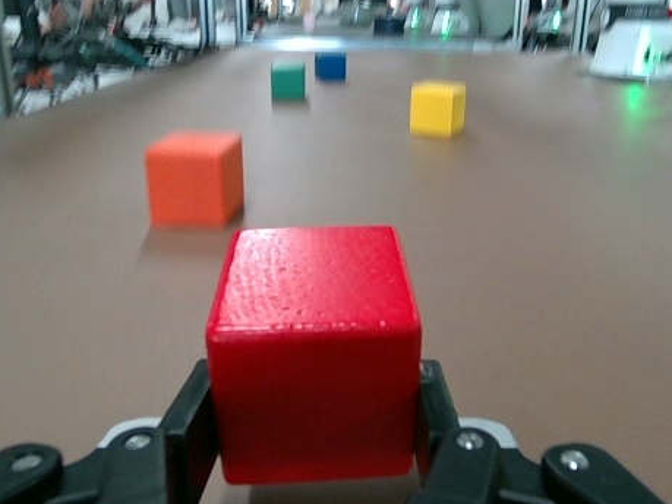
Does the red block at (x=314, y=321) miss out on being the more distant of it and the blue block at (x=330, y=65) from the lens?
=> Yes
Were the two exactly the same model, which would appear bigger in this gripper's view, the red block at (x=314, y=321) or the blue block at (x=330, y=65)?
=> The red block
